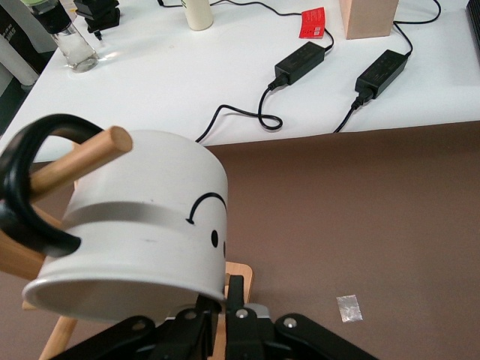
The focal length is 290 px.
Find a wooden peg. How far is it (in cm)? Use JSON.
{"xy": [79, 160], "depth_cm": 9.9}
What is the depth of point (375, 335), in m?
0.337
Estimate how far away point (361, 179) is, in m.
0.451
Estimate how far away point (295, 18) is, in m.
0.726
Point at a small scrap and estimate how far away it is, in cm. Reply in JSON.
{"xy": [349, 307], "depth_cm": 35.7}
